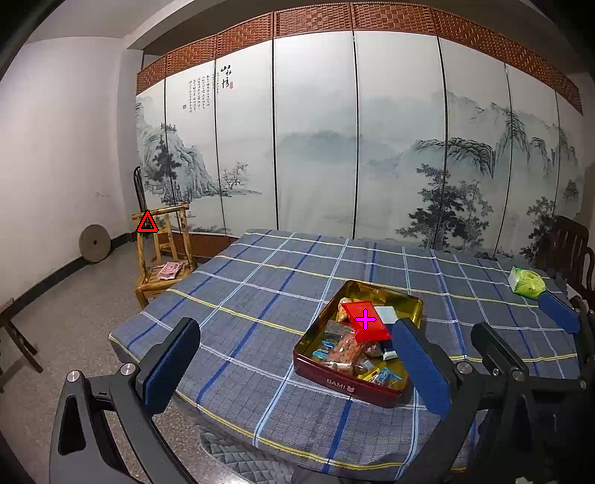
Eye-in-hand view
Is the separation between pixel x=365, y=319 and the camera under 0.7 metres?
yes
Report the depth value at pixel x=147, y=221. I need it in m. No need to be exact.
about 2.7 metres
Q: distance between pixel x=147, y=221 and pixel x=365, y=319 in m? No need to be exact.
about 3.2 metres
